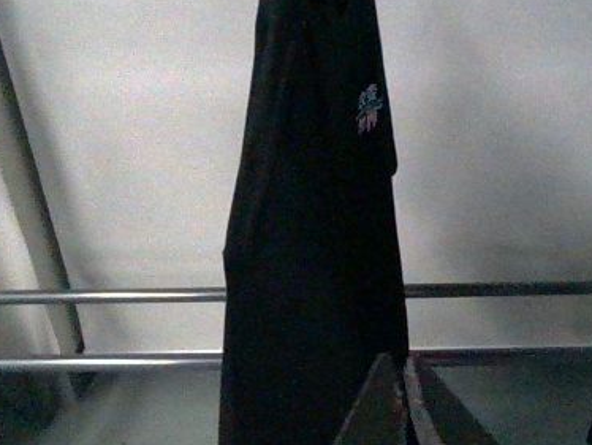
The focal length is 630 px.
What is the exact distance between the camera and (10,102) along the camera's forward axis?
4.480 ft

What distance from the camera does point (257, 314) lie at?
0.27m

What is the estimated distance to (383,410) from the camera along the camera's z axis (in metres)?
0.08

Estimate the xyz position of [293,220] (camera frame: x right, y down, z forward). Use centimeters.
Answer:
(-0.1, -0.1, 27.7)

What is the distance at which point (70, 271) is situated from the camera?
5.152 ft

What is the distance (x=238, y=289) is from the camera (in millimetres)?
266

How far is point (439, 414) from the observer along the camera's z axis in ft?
0.26

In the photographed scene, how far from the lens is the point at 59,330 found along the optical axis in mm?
1590

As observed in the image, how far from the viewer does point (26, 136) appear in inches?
55.46

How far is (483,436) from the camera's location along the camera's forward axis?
0.250ft
